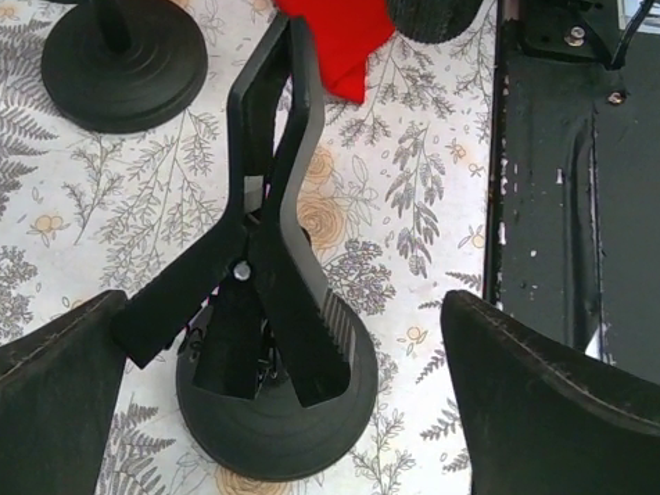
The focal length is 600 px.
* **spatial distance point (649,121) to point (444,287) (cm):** 19
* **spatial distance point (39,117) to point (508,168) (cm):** 31
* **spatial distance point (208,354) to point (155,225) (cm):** 25
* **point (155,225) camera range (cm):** 36
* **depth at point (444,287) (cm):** 36
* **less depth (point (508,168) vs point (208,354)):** point (208,354)
